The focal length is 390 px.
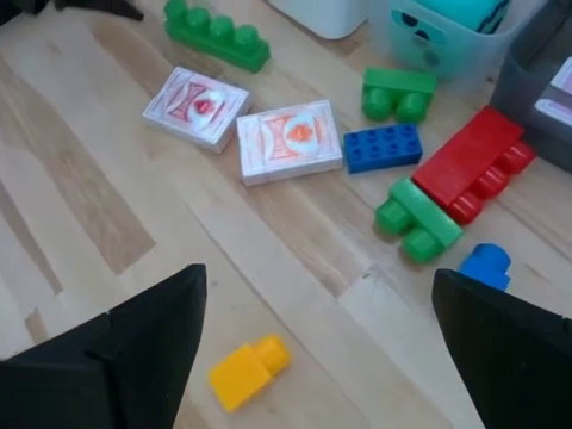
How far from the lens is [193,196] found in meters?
0.371

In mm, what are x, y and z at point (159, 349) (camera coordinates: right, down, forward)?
(-25, 27, 76)

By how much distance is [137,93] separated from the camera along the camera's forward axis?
430 millimetres

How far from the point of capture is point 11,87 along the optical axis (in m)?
0.460

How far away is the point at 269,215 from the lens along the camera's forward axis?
0.352 m

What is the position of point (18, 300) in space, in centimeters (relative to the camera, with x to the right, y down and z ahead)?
(-24.6, 8.0, 35.3)

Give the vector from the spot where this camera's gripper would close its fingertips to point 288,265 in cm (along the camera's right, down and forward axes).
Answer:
(-0.8, 2.4, 22.3)

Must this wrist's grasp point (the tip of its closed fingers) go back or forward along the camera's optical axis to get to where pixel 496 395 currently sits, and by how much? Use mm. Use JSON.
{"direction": "back", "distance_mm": 29}

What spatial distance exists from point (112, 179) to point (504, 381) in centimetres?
38.8

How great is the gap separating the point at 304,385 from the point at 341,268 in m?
0.096

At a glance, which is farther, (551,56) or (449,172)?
(551,56)

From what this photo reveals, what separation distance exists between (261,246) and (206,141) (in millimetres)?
115

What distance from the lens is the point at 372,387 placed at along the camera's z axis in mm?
288

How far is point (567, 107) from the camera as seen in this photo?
278 mm

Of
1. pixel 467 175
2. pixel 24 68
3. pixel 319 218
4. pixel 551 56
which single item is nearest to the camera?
pixel 467 175

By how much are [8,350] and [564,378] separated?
1.339 feet

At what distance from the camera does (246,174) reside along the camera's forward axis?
35.1 centimetres

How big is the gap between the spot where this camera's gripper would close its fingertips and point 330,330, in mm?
213

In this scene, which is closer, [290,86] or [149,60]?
[290,86]

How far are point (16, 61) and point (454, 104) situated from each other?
1.689ft

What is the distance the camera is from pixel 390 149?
337mm

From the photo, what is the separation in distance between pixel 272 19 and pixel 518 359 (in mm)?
454

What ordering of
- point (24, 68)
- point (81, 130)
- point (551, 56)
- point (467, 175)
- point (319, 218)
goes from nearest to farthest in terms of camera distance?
point (467, 175) < point (319, 218) < point (551, 56) < point (81, 130) < point (24, 68)

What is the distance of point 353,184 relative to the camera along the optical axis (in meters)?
0.353

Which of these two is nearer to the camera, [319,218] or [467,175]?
[467,175]

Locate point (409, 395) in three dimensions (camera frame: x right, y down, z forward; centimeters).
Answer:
(9.1, 13.3, 28.3)

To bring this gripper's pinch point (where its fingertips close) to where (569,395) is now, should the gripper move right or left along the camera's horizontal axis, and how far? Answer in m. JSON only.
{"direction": "right", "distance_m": 0.035}
